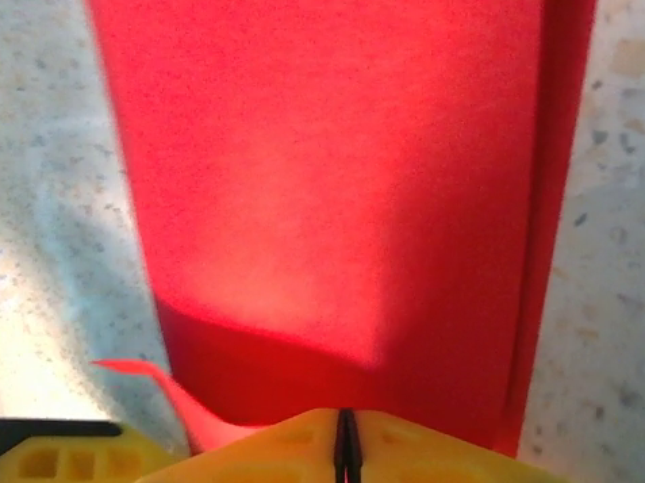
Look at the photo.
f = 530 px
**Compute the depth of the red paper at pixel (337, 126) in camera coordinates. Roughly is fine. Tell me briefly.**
It's 84 mm away.

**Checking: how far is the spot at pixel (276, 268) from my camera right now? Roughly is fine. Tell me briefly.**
It's roughly 106 mm from the lens.

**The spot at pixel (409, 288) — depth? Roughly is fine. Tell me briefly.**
Depth: 86 mm.

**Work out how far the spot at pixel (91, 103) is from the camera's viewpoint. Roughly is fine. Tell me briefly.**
I'd say 136 mm.

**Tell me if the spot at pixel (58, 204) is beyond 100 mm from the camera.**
yes

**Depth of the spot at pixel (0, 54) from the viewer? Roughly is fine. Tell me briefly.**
About 163 mm from the camera.

